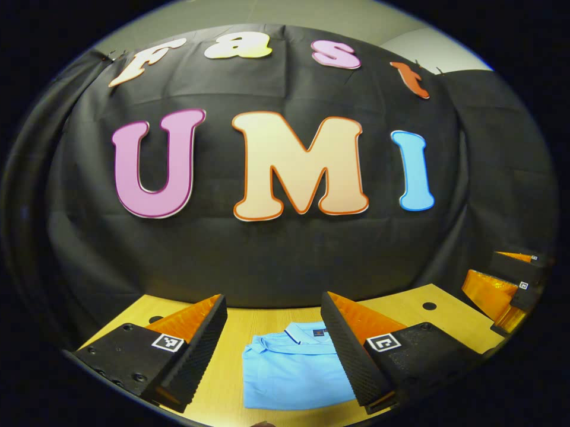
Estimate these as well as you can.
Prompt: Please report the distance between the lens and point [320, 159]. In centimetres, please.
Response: Around 43.5 cm.

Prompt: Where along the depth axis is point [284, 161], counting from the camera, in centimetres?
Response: Around 42.5 cm.

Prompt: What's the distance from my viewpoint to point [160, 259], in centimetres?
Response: Around 42.5 cm.

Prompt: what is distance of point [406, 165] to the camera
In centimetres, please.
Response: Around 46.1 cm.

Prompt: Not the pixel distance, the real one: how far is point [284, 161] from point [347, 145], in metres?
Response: Around 0.172 m.

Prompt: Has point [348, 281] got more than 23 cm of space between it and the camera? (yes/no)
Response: Yes.

